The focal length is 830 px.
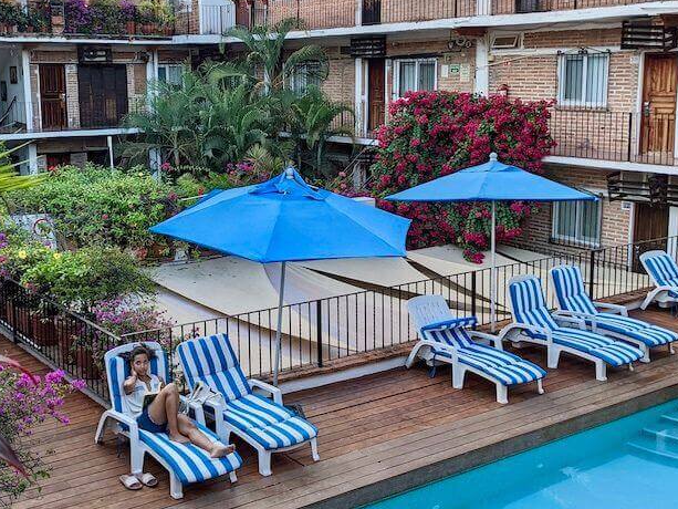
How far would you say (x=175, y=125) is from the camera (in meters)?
22.6

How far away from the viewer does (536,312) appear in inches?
490

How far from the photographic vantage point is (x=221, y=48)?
91.3 ft

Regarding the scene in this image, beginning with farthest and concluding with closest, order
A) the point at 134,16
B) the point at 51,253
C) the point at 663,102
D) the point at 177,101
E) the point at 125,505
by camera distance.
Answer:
the point at 134,16
the point at 177,101
the point at 663,102
the point at 51,253
the point at 125,505

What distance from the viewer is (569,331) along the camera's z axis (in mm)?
12283

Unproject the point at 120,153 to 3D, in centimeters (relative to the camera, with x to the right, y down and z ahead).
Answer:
(-673, -311, 2494)

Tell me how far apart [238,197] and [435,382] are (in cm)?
362

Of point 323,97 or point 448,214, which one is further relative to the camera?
point 323,97

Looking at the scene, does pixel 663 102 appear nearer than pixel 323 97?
Yes

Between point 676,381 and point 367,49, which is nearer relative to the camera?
point 676,381

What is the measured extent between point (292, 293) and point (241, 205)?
2.04m

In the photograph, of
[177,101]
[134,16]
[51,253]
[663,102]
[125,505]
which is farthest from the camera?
[134,16]

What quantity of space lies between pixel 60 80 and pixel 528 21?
52.1ft

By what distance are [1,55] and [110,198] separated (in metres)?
15.5

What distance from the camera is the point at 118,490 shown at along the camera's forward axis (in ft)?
26.1

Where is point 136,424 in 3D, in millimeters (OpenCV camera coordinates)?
(-2003, 1680, 8164)

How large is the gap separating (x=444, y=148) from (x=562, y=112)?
8.96ft

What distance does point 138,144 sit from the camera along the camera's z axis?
77.1 ft

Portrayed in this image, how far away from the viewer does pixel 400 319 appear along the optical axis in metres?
12.8

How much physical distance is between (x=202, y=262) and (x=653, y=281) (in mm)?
7859

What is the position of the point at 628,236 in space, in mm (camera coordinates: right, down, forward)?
(6275, -424, 18955)

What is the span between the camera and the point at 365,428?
31.9ft

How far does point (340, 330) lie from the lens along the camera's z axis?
491 inches
